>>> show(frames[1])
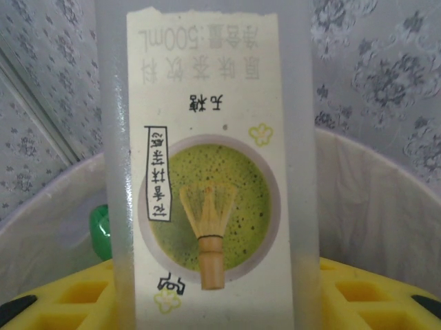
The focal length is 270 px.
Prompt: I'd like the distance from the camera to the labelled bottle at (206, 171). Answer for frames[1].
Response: The labelled bottle at (206, 171) sits 2.3 in from the camera.

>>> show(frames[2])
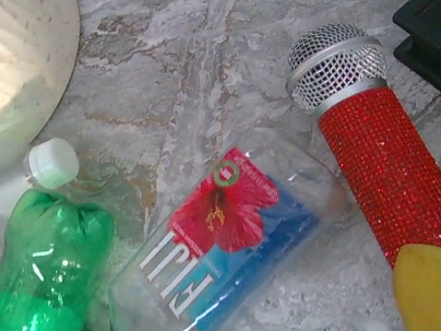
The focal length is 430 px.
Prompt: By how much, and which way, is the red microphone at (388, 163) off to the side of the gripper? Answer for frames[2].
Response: Centering the tool tip on the red microphone at (388, 163) calls for a sideways translation of 3.5 in to the right.

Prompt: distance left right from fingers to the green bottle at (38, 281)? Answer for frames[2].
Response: I need to move sideways to line up with the green bottle at (38, 281), and the move is 3.0 in to the left.

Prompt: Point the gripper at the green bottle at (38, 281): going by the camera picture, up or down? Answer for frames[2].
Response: For the fingers to point right at the green bottle at (38, 281), the wrist-cam view says move down.

